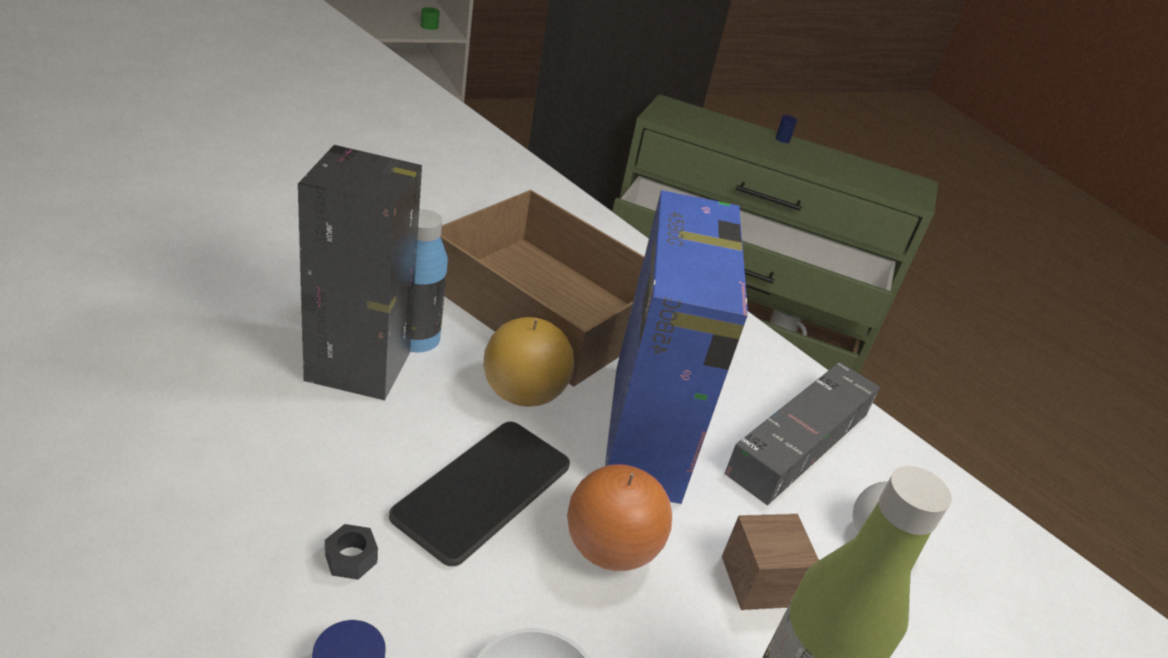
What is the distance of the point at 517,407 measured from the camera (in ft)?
2.54

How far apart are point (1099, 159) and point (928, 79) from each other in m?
0.93

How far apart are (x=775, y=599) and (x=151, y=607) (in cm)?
42.2

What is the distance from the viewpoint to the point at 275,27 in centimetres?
134.2

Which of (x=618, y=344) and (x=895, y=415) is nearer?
(x=618, y=344)

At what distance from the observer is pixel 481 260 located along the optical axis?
0.94m

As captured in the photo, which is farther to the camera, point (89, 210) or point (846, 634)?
point (89, 210)

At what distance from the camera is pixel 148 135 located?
102.9cm

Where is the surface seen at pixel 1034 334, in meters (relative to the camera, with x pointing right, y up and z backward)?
(1.334, -0.016, -2.630)

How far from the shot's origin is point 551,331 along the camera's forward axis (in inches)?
29.55

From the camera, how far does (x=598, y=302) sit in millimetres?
912

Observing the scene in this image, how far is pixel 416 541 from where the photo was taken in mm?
639

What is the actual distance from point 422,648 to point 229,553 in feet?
0.50

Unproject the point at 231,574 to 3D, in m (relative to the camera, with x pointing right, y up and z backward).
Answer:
(-0.237, -0.165, -0.597)

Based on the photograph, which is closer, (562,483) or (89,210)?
(562,483)

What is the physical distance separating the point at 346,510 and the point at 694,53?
1.81m

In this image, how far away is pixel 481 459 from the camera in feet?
2.31

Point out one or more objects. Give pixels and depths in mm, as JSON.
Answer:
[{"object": "phone", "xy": [478, 493], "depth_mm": 678}, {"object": "bin", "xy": [546, 270], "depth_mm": 941}]
